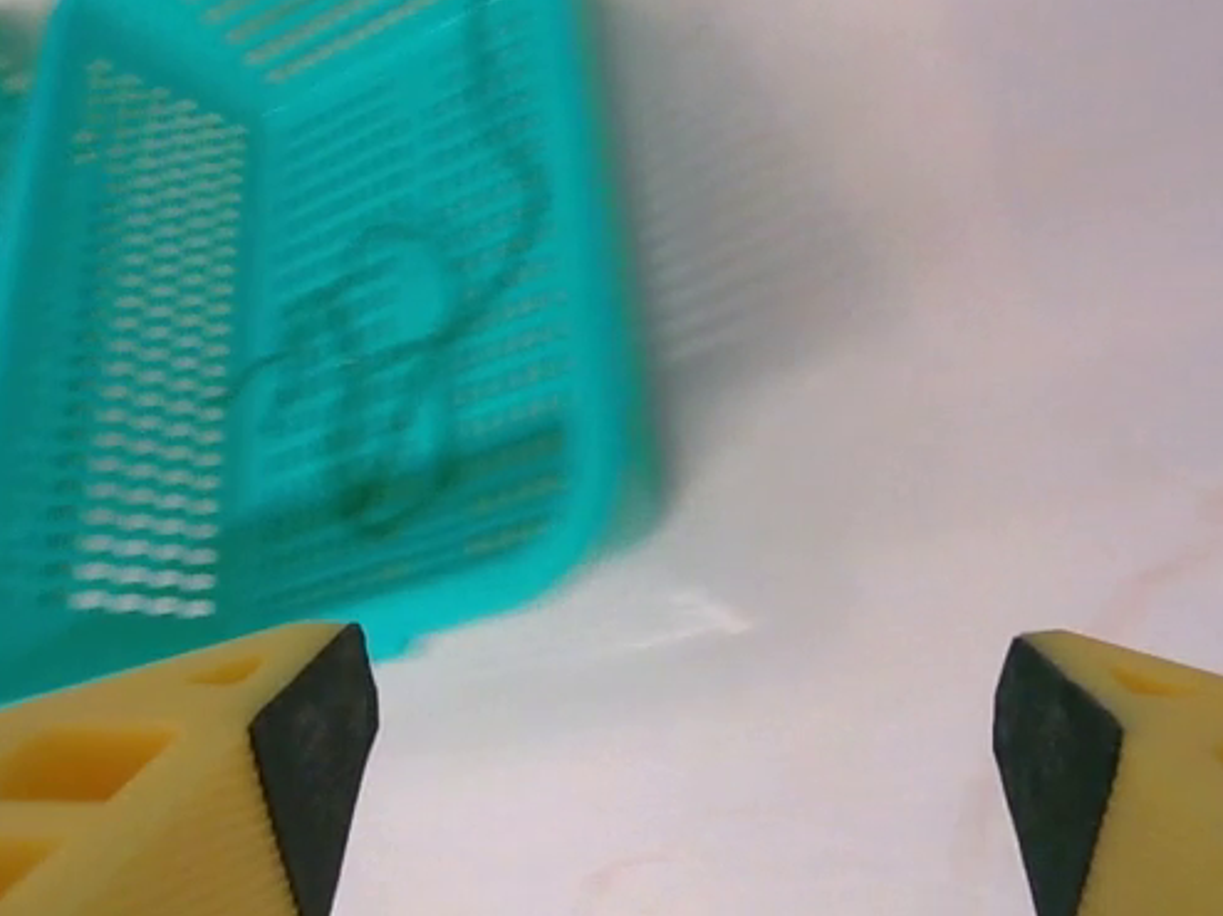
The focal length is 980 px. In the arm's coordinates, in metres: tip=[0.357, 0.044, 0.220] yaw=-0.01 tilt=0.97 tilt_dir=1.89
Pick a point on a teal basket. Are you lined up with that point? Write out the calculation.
Teal basket: at (310, 365)
Spot straight below the gripper: (994, 738)
Gap right in the image: about -0.273 m
Gap up in the image: about 0.152 m
Image right, in the arm's axes = (cos(yaw), sin(yaw)) = (cos(-0.01), sin(-0.01)) = (1.000, -0.010)
Image up, in the arm's axes = (-sin(yaw), cos(yaw)) = (0.010, 1.000)
Move = gap right * image right + gap up * image up = -0.273 * (1.000, -0.010) + 0.152 * (0.010, 1.000) = (-0.271, 0.155) m
New position = tip + move = (0.357, 0.044) + (-0.271, 0.155) = (0.086, 0.199) m
Length of the move = sqrt((-0.271)^2 + 0.155^2) = 0.312 m
Lined up (within 0.02 m)? 0.312 >= 0.02, so no
